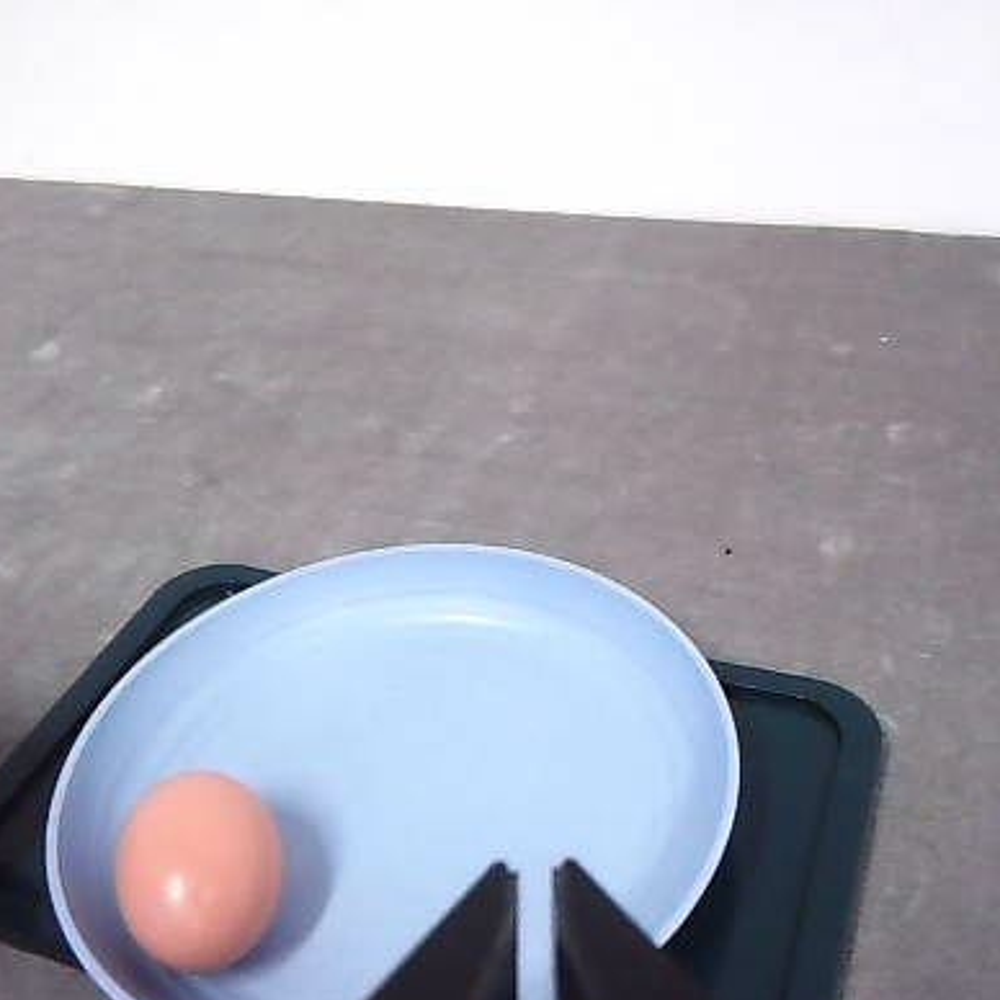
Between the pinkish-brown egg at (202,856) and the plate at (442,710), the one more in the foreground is the pinkish-brown egg.
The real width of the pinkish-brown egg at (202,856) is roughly 4 centimetres.
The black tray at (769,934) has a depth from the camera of 32 centimetres.
